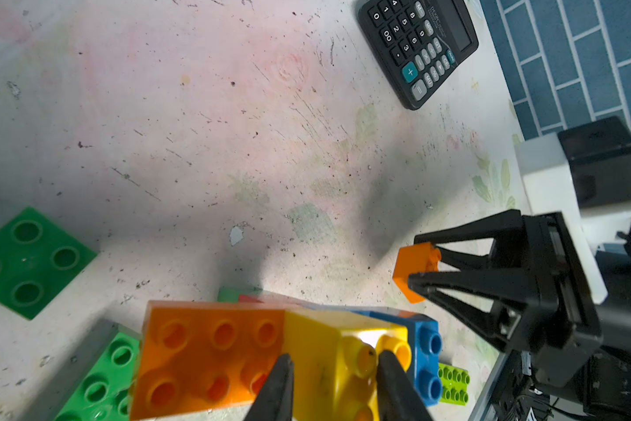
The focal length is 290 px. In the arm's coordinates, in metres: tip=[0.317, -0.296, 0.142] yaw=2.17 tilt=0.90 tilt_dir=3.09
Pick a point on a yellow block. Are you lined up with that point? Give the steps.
Yellow block: pixel (335, 342)
Spot straight below the gripper: (335, 356)
Gap right in the image ~ -0.007 m
Gap up in the image ~ 0.007 m
Image right, in the arm's axes = (cos(yaw), sin(yaw)) = (cos(2.17), sin(2.17)) = (-0.564, 0.826)
Image up, in the arm's axes = (-sin(yaw), cos(yaw)) = (-0.826, -0.564)
Move = gap right * image right + gap up * image up = -0.007 * (-0.564, 0.826) + 0.007 * (-0.826, -0.564) = (-0.002, -0.010) m
New position = tip + move = (0.317, -0.296) + (-0.002, -0.010) = (0.315, -0.306) m
Distance to move = sqrt((-0.002)**2 + (-0.010)**2) = 0.010 m
Lined up (within 0.02 m)? 0.010 < 0.02, so yes
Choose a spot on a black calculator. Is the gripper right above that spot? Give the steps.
Black calculator: pixel (417, 27)
Spot straight below the gripper: (335, 356)
Gap right in the image ~ 0.192 m
Gap up in the image ~ 0.267 m
Image right, in the arm's axes = (cos(yaw), sin(yaw)) = (cos(2.17), sin(2.17)) = (-0.564, 0.826)
Image up, in the arm's axes = (-sin(yaw), cos(yaw)) = (-0.826, -0.564)
Move = gap right * image right + gap up * image up = 0.192 * (-0.564, 0.826) + 0.267 * (-0.826, -0.564) = (-0.329, 0.008) m
New position = tip + move = (0.317, -0.296) + (-0.329, 0.008) = (-0.012, -0.288) m
Distance to move = sqrt((-0.329)**2 + 0.008**2) = 0.329 m
Lined up (within 0.02 m)? 0.329 >= 0.02, so no
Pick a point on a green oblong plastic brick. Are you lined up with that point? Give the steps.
Green oblong plastic brick: pixel (27, 261)
Spot straight below the gripper: (335, 356)
Gap right in the image ~ -0.088 m
Gap up in the image ~ 0.029 m
Image right, in the arm's axes = (cos(yaw), sin(yaw)) = (cos(2.17), sin(2.17)) = (-0.564, 0.826)
Image up, in the arm's axes = (-sin(yaw), cos(yaw)) = (-0.826, -0.564)
Move = gap right * image right + gap up * image up = -0.088 * (-0.564, 0.826) + 0.029 * (-0.826, -0.564) = (0.026, -0.089) m
New position = tip + move = (0.317, -0.296) + (0.026, -0.089) = (0.343, -0.385) m
Distance to move = sqrt(0.026**2 + (-0.089)**2) = 0.093 m
Lined up (within 0.02 m)? 0.093 >= 0.02, so no
